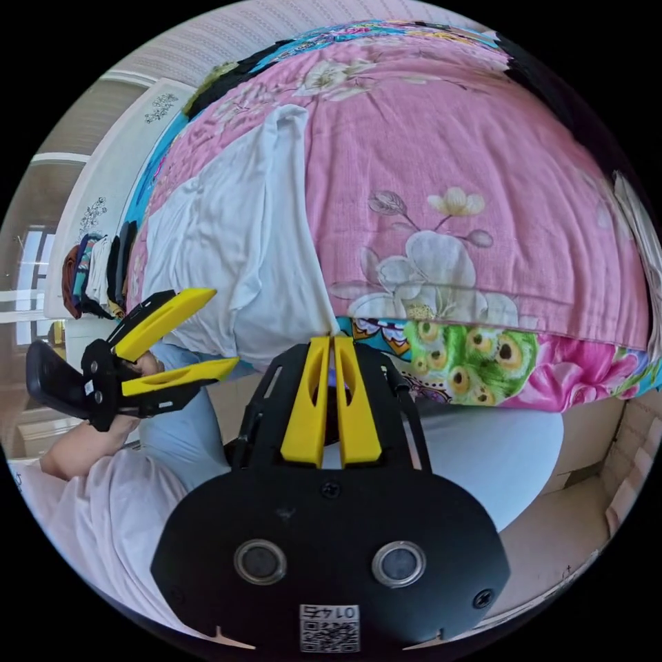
From where the picture was taken, the spot at x=478, y=427 is about 149 mm away.
The estimated depth of the spot at x=249, y=338 from the camera is 255 mm.
The spot at x=398, y=216 lies at roughly 143 mm from the camera.
The difference in camera distance, the spot at x=329, y=285 minus the spot at x=423, y=283, is 28 mm.
Looking through the camera, the spot at x=165, y=418 is about 325 mm away.
The estimated distance from the spot at x=398, y=216 to the spot at x=249, y=338 is 231 mm.
The distance from the camera to the spot at x=191, y=241 is 257 mm.
